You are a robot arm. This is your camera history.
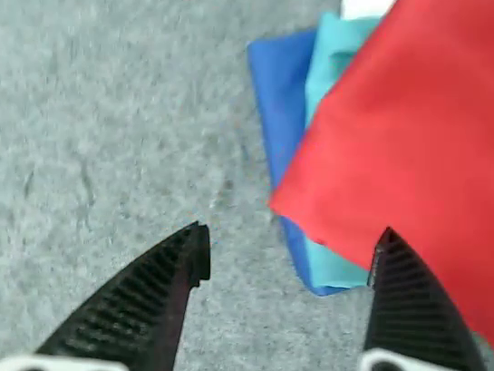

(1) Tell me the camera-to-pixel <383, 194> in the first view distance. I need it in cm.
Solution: Its depth is about 18.9 centimeters.
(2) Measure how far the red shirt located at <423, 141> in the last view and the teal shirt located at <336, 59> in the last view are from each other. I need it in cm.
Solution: Roughly 6.0 centimeters.
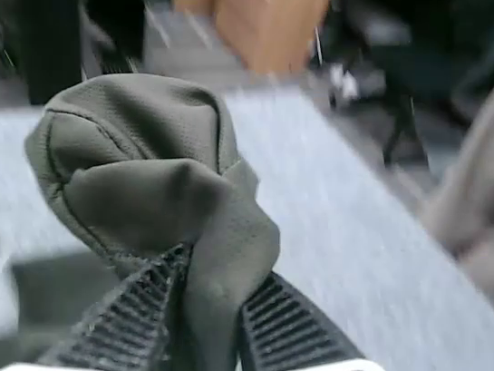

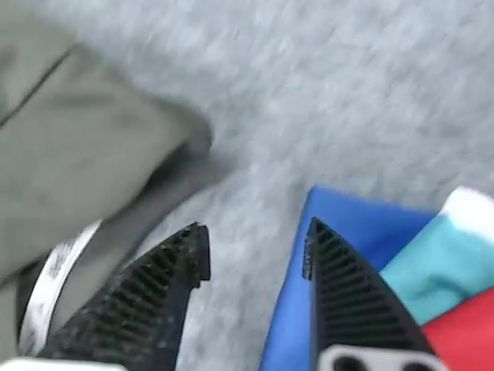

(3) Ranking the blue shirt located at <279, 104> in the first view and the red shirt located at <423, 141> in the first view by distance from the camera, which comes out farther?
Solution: It would be the blue shirt.
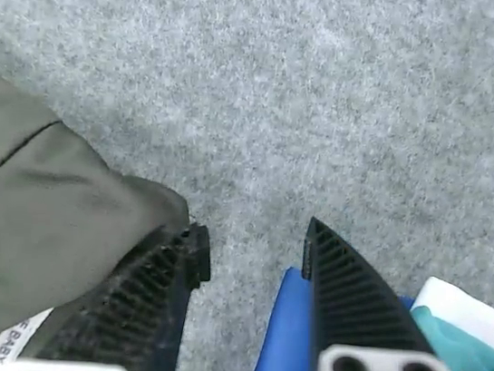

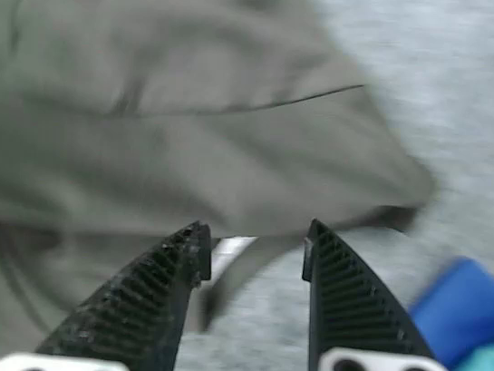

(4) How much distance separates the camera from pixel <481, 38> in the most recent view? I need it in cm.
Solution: It's 18.2 centimeters away.
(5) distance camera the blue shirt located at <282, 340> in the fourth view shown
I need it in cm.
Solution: Roughly 15.9 centimeters.
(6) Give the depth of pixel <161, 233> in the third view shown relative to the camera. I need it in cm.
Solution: Looks like 17.4 centimeters.
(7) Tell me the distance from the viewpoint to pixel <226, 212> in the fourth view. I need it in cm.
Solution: 16.9 centimeters from the camera.
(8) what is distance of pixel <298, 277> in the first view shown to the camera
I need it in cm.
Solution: I'd say 26.2 centimeters.
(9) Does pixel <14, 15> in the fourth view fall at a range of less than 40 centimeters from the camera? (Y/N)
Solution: Y
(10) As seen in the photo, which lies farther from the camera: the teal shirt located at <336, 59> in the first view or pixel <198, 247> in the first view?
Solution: the teal shirt located at <336, 59> in the first view
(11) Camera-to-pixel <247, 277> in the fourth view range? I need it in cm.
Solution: Maybe 17.1 centimeters.
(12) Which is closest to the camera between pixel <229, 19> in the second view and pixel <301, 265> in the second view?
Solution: Pixel <301, 265> in the second view is closest.
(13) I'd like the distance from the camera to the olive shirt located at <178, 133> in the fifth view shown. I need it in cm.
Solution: It's about 18.1 centimeters away.
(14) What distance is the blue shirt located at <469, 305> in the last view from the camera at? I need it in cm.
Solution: It's 20.0 centimeters away.
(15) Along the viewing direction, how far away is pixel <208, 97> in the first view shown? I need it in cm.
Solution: It's 24.7 centimeters away.
